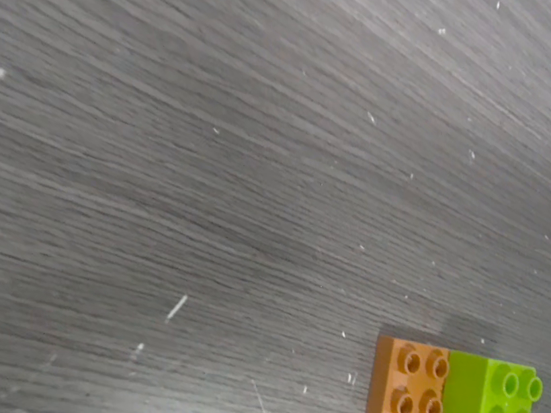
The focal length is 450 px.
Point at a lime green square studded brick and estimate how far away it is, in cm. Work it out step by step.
Pixel: (494, 390)
Endpoints: (443, 393), (531, 408)
Apparent span = √((531 − 443)² + (408 − 393)²) = 89 px
Physical span ≈ 3.7 cm
Distance from the camera = focal length × physical span ÷ apparent span = 450 × 3.7 ÷ 89 = 18.7 cm
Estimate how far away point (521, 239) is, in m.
0.230
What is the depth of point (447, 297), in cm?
20.7
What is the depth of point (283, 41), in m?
0.165
